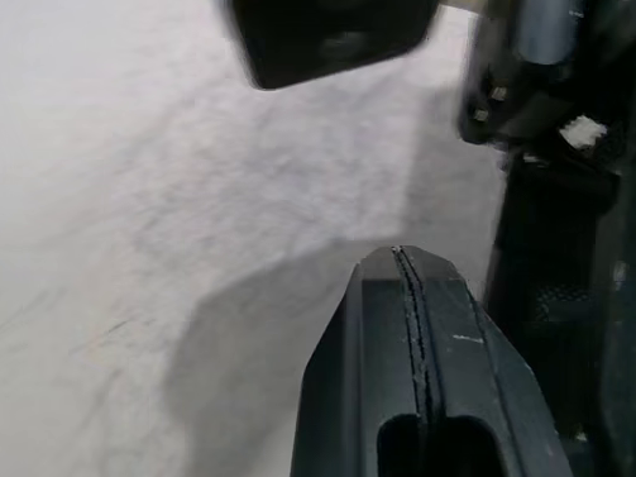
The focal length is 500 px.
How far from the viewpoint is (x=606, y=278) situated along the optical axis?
7.5 cm

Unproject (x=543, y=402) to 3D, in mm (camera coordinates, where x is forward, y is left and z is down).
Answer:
(62, -29, 21)

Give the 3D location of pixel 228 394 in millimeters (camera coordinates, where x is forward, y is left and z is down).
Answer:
(130, 23, 40)

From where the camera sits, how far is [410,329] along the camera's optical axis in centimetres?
6.9

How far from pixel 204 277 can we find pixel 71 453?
5.6 centimetres

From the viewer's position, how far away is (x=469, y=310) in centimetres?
7.3

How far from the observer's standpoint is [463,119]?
0.11m

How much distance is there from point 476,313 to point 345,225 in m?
0.08

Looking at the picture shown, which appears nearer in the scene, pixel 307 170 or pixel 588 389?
pixel 588 389

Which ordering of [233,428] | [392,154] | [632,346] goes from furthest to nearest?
[392,154] > [233,428] > [632,346]

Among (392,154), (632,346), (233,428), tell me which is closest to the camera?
(632,346)

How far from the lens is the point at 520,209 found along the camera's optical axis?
0.360ft

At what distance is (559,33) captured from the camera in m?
0.08

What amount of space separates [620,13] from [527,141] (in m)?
0.03

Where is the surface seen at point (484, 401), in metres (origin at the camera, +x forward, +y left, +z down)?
(0.061, -0.020, 0.020)

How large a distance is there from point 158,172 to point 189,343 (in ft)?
0.23

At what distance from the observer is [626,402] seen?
0.07m

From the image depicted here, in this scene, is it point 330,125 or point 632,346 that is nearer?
point 632,346

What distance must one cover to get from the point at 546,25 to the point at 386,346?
0.06m

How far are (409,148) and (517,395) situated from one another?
0.11 m

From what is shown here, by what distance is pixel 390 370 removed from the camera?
64 mm

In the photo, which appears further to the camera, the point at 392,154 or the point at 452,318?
the point at 392,154

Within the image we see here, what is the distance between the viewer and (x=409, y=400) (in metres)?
0.06
